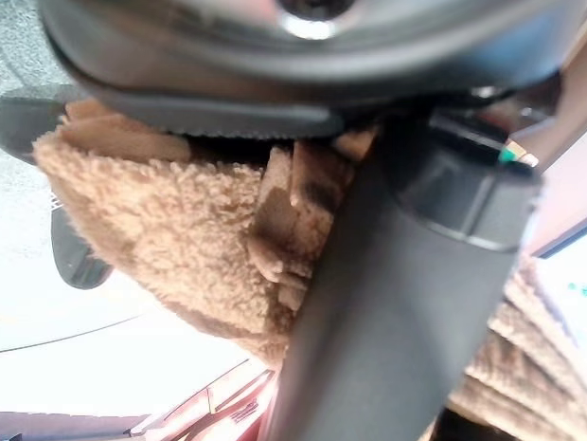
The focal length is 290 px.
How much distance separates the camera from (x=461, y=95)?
64 mm

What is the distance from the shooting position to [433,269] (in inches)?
2.39

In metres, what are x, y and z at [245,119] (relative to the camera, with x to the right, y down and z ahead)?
(-0.011, -0.022, 0.066)

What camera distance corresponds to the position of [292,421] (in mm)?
82

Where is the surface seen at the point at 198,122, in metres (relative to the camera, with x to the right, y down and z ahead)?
(-0.022, -0.022, 0.069)

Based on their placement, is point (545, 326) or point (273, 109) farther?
point (545, 326)

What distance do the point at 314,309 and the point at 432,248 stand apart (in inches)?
1.34

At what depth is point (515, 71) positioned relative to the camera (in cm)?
5.9

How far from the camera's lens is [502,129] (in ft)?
0.210

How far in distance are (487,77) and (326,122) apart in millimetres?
35

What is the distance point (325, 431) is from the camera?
77mm

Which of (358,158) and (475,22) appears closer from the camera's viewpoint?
(475,22)

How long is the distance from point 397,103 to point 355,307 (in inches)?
1.87

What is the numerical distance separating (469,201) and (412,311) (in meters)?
0.027

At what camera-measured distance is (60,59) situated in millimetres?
65

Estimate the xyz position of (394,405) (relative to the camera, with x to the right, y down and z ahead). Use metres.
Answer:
(0.026, 0.047, 0.071)

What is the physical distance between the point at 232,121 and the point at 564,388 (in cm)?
11.9

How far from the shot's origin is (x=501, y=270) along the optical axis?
6.0 cm

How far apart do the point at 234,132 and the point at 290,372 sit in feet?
0.223

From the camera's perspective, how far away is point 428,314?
6.3 cm

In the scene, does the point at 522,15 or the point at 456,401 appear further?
the point at 456,401
